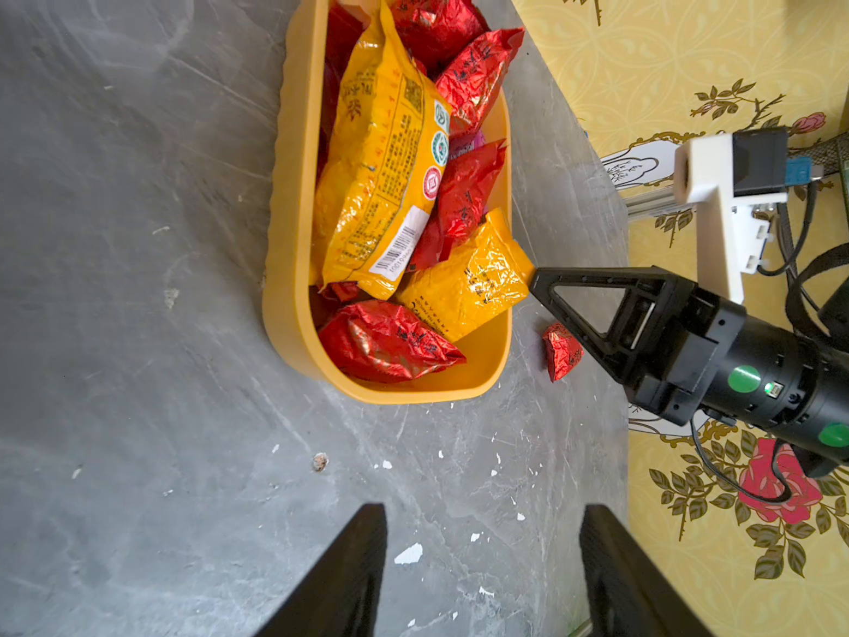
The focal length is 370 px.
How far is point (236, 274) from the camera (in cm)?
19.1
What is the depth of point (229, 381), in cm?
18.5
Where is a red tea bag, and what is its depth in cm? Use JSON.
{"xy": [470, 176], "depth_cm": 21.5}
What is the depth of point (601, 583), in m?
0.080
